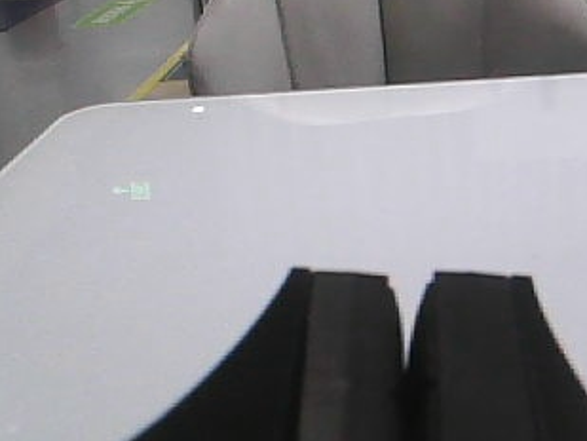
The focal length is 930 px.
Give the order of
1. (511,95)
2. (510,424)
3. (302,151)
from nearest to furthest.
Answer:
(510,424), (302,151), (511,95)

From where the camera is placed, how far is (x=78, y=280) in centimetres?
60.1

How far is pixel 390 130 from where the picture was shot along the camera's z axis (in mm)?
787

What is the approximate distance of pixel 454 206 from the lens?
2.071 ft

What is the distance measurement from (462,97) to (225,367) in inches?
30.45

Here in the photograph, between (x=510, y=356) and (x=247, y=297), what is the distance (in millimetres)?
456

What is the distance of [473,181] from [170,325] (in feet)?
0.824

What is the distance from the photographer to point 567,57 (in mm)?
1051

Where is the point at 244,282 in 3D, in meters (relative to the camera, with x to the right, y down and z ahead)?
(-0.029, 0.036, 0.567)

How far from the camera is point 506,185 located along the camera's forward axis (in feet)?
2.134

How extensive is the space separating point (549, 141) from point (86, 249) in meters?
0.355

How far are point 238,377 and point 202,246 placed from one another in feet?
1.733

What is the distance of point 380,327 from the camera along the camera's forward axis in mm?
106

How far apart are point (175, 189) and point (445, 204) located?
0.212m

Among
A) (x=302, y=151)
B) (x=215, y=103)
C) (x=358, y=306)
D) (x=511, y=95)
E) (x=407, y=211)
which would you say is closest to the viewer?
(x=358, y=306)

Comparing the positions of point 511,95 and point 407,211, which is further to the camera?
point 511,95

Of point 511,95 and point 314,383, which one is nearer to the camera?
point 314,383

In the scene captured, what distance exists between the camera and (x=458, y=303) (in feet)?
0.352

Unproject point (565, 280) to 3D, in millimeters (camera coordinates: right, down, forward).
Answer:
(153, 35, 519)

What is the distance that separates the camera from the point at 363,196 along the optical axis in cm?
66.4

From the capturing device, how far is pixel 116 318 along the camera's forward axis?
1.801ft

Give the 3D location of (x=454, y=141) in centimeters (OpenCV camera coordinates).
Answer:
(13.0, -6.3, 74.5)

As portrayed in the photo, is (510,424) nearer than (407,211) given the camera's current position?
Yes
